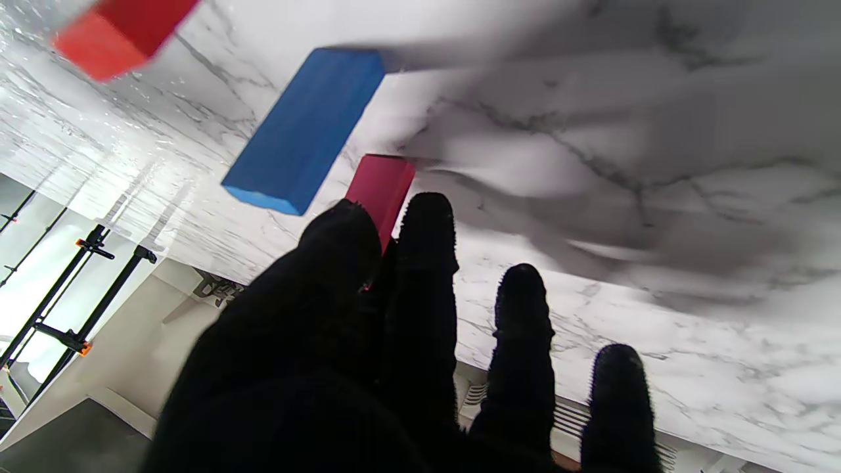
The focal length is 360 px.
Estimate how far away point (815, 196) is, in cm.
7.3
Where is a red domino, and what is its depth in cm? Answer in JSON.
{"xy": [121, 32], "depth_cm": 4.2}
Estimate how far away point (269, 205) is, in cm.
7.6
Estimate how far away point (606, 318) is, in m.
0.173
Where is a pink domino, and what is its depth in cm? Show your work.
Pixel: (381, 190)
Endpoints: (348, 188), (400, 207)
Apparent size = √((400 − 348)² + (207 − 188)²) = 55 px
Physical size ≈ 1.9 cm
Distance = focal length × physical size ÷ apparent size = 360 × 1.9 ÷ 55 = 12.4 cm
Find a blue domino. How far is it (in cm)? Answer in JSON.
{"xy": [306, 129], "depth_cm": 7.6}
